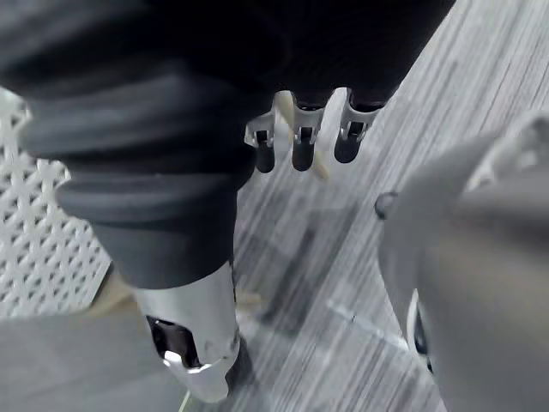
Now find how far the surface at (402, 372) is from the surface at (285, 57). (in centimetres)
61.4 centimetres
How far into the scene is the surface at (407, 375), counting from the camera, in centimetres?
49.7 centimetres
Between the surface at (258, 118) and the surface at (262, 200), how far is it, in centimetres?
56.6 centimetres
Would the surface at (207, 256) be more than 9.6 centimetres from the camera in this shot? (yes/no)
no
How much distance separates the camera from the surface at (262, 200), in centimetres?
70.1 centimetres
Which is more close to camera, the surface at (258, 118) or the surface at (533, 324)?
the surface at (533, 324)
